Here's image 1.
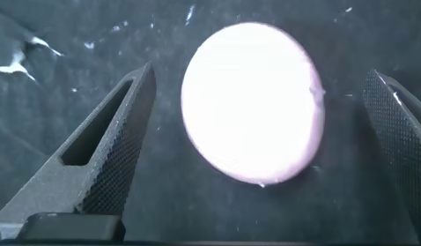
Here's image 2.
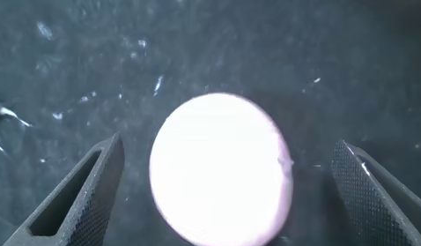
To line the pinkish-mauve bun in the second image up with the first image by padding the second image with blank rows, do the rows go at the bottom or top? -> bottom
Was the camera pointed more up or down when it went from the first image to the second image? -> up
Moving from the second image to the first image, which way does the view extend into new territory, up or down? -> down
